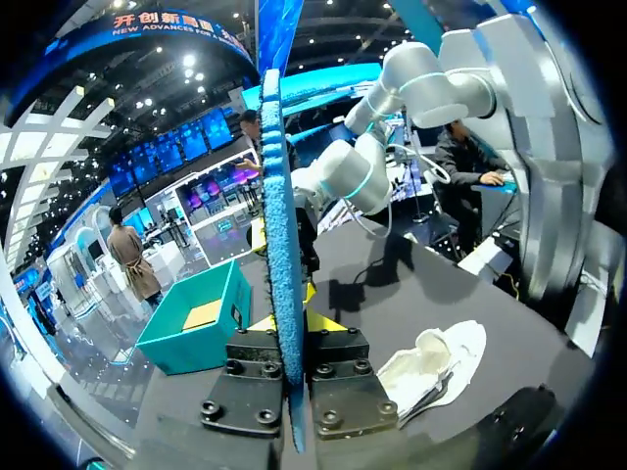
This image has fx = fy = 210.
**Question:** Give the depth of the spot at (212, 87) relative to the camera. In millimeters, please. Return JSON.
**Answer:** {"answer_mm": 4048}

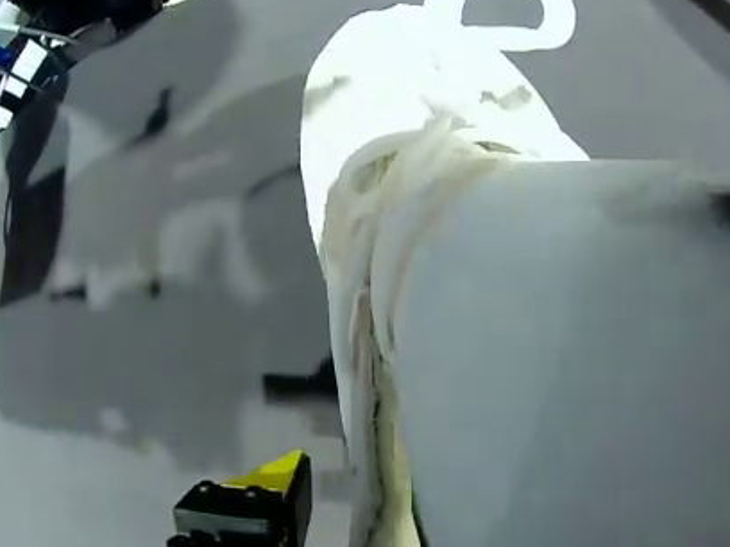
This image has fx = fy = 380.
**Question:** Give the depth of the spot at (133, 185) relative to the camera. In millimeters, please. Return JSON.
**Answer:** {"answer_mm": 206}

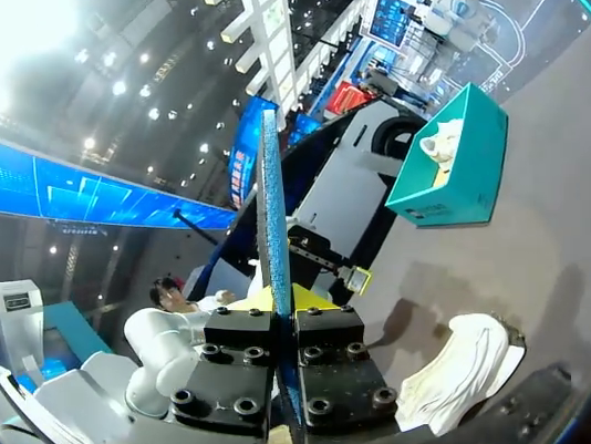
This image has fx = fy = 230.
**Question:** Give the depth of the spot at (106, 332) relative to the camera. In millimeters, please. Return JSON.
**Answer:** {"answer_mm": 5585}

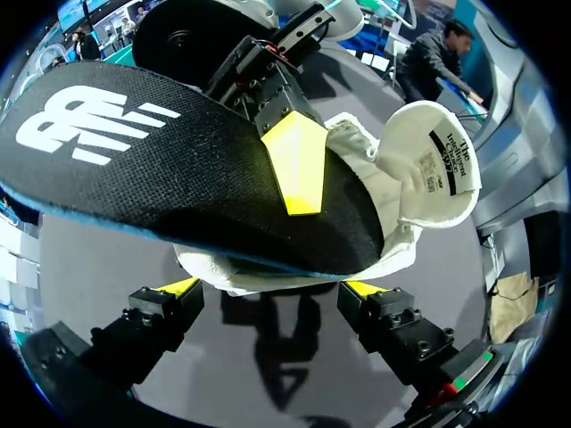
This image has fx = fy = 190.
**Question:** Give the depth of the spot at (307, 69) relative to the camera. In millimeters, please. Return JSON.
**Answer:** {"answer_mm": 344}

